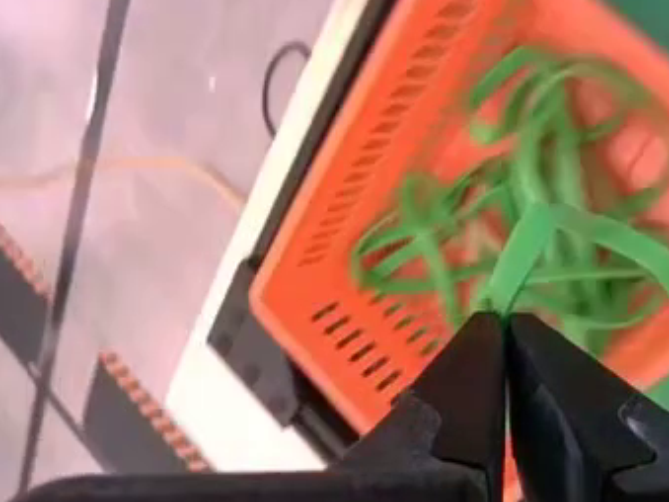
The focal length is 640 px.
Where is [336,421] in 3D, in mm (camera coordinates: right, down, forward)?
(2, 78, 299)

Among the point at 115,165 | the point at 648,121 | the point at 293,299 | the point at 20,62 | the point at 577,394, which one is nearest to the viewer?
the point at 577,394

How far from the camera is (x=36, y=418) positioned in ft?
9.19

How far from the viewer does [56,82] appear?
79.47 inches

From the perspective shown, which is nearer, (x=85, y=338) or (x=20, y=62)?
(x=20, y=62)

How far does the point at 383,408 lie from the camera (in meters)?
0.23

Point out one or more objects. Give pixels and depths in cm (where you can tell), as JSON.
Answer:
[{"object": "orange basket", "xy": [397, 107], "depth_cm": 19.7}, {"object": "green band", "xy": [567, 238]}]

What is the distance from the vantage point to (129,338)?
2.15 meters

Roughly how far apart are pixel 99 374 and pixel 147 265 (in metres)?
0.59

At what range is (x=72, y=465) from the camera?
8.788 feet

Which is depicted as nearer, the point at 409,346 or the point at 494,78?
the point at 494,78

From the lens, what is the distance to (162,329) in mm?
2001

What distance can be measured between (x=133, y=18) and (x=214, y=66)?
0.31m

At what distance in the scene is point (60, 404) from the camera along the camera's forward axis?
8.594 ft

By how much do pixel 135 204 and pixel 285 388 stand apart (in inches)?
67.02

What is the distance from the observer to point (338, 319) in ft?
0.80

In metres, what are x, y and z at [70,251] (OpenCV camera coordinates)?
(-0.844, 0.001, 2.251)

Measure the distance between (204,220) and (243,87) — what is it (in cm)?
39.5
